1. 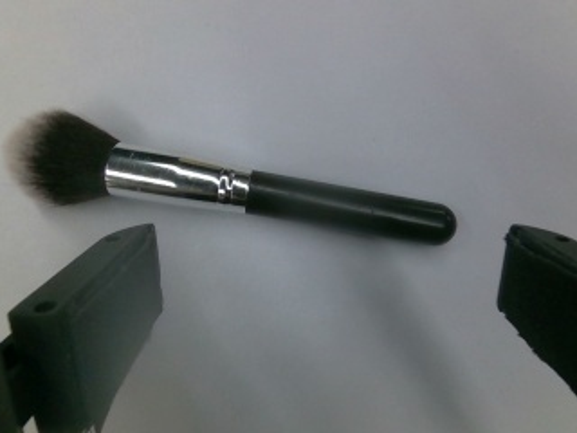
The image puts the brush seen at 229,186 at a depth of 6 inches.
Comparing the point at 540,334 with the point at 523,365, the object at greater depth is the point at 523,365.
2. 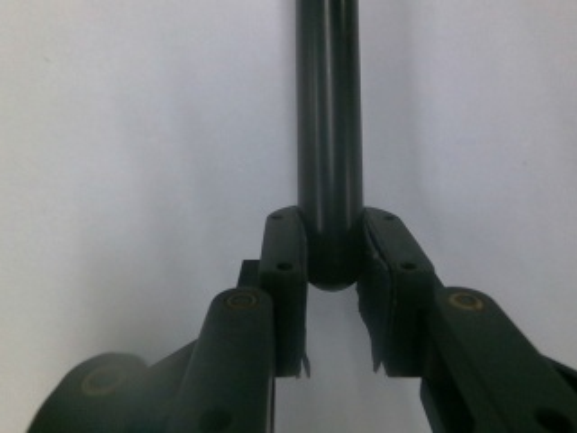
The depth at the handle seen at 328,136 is 3 inches.
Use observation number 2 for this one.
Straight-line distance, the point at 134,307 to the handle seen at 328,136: 4 inches.
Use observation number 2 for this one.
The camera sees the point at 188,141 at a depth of 5 inches.
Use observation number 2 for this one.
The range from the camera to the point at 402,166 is 5 inches.
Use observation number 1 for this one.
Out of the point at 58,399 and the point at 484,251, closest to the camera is the point at 58,399.
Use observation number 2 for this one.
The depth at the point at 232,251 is 5 inches.
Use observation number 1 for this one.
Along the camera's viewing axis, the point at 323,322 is 6 inches out.
